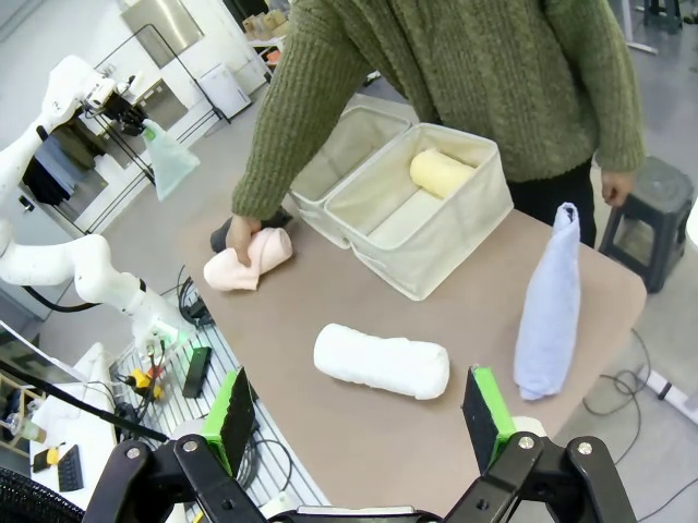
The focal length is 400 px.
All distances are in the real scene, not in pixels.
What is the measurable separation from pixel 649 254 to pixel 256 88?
437.1 centimetres

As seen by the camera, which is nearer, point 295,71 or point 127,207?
point 295,71

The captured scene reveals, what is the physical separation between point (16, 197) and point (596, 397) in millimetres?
4971

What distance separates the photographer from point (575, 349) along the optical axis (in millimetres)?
520

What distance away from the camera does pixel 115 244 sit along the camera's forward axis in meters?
3.596

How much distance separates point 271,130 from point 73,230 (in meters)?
4.245

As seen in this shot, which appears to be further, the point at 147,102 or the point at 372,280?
the point at 147,102

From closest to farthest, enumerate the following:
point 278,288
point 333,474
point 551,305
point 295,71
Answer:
point 551,305
point 333,474
point 295,71
point 278,288

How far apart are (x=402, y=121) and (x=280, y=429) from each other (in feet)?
2.179

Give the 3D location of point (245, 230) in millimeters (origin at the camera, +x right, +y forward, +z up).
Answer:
(-220, 816, 88)

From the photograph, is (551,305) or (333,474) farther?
(333,474)

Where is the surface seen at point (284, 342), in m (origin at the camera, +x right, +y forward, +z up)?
(-0.130, 0.768, -0.139)

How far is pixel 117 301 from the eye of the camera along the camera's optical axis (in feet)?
3.213

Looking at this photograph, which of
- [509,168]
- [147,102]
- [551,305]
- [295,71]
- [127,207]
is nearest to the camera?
[551,305]

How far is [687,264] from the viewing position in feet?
4.092

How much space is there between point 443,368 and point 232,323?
512 millimetres

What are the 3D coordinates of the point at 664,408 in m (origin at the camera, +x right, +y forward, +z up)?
(1.120, 1.029, -0.485)

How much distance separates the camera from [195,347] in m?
1.083

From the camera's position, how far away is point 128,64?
339.0cm

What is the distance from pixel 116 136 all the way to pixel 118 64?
81.0 centimetres

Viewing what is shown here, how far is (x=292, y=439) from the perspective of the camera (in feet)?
2.087

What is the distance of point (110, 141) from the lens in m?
3.630

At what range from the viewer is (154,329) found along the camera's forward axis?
1082mm
